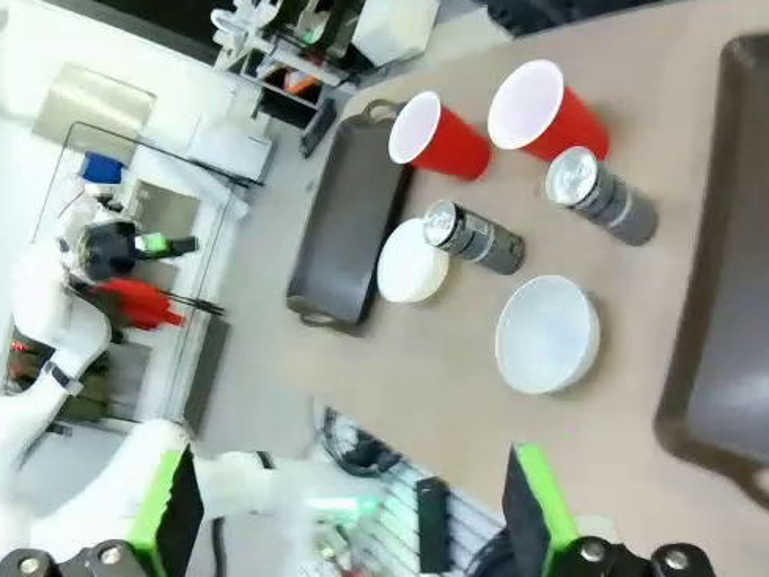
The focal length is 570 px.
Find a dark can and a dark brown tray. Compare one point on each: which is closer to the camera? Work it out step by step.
Dark can: at (456, 231), depth ≈ 56.4 cm
Dark brown tray: at (754, 381), depth ≈ 35.6 cm
Comparison: 35.6 < 56.4
Answer: dark brown tray
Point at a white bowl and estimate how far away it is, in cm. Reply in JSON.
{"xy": [411, 264], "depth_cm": 72.2}
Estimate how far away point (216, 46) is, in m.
4.073
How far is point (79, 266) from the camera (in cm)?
81.0
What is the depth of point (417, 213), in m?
0.822
